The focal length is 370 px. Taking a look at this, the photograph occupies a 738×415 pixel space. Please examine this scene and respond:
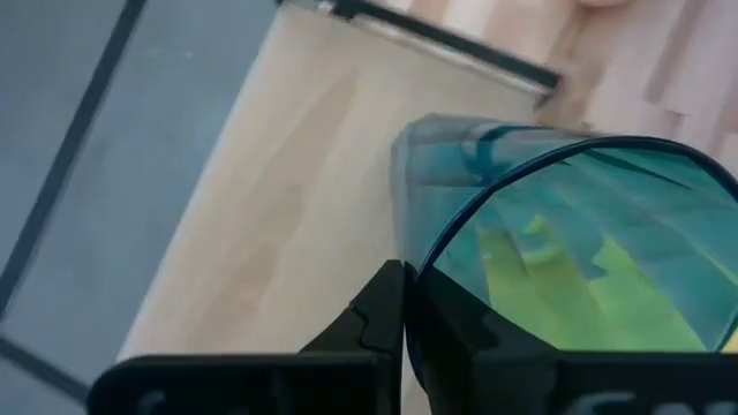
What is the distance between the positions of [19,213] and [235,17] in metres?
1.054

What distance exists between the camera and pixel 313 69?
26.4 centimetres

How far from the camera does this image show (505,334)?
0.209ft

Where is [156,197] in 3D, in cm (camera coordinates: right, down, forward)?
(-75.2, -4.7, 129.3)

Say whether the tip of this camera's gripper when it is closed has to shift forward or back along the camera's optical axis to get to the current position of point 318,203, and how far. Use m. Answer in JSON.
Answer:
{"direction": "forward", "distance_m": 0.149}

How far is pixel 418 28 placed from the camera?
249 millimetres

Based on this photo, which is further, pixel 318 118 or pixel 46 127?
pixel 46 127

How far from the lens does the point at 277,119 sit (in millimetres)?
264

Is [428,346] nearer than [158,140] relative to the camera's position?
Yes

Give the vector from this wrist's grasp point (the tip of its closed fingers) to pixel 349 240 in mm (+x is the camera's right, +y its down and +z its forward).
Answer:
(-25, 1, 145)

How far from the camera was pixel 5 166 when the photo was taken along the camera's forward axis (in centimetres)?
135.4

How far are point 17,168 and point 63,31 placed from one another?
0.533 meters

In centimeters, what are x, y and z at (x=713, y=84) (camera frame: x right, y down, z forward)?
(34.6, -12.8, 37.5)

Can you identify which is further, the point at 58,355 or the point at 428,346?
the point at 58,355

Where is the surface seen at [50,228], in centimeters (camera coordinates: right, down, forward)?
(-115.0, 6.3, 131.9)

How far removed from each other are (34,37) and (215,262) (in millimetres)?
1743

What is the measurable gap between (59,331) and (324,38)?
5.148 feet

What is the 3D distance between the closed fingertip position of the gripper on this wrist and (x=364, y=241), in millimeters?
145

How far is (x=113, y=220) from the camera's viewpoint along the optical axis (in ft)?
4.264

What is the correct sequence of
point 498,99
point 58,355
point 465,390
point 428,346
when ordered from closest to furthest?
point 465,390 → point 428,346 → point 498,99 → point 58,355

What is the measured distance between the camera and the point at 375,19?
251mm

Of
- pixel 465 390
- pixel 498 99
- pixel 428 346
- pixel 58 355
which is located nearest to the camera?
pixel 465 390

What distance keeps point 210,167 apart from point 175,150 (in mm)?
1192

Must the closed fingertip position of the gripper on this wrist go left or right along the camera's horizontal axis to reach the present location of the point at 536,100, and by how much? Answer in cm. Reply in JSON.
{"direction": "right", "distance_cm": 9.9}

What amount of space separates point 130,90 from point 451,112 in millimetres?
1462

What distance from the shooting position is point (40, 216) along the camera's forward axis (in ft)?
4.350

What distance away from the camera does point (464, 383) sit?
0.061 metres
